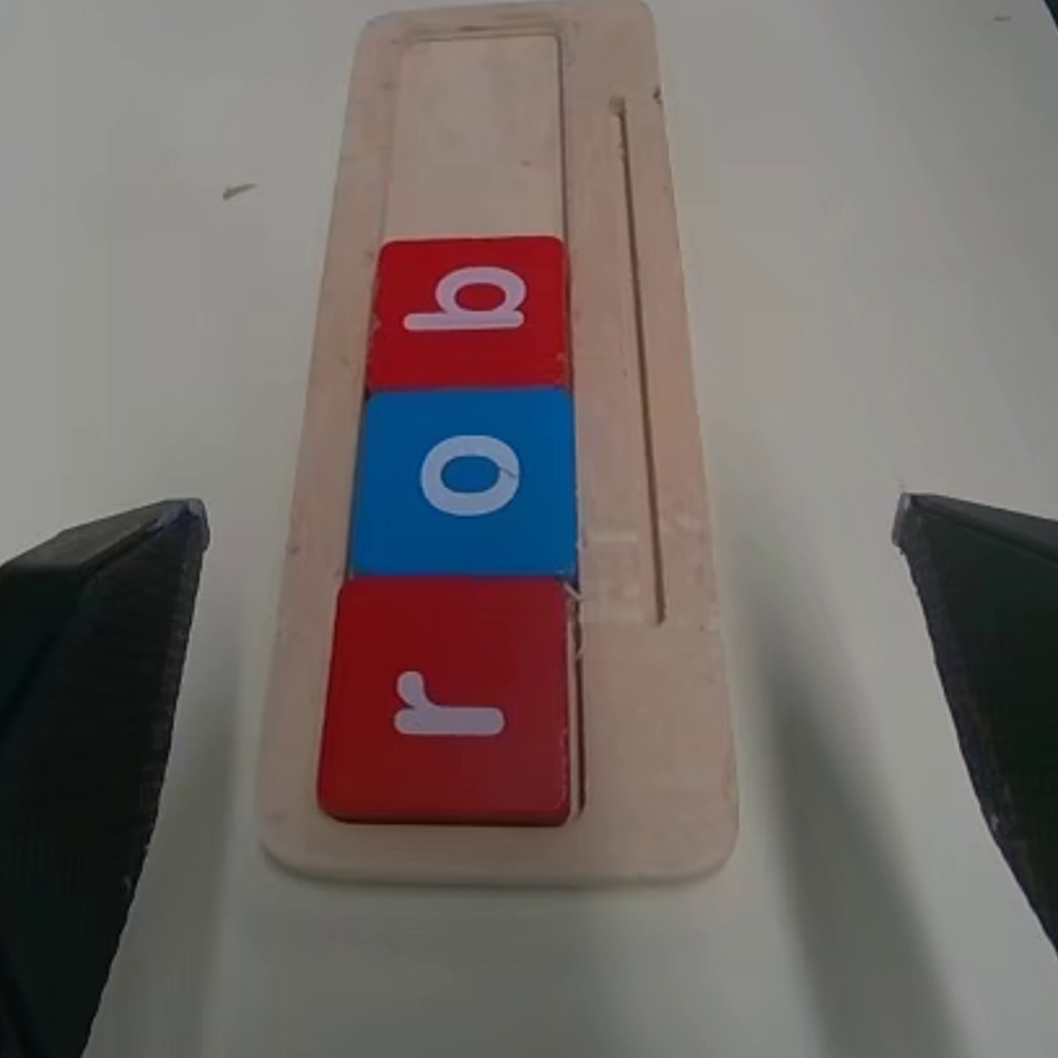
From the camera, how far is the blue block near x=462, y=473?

~14.7 cm

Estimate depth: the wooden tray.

~19.8 cm

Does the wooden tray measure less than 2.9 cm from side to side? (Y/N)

N

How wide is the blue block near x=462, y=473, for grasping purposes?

~3.1 cm

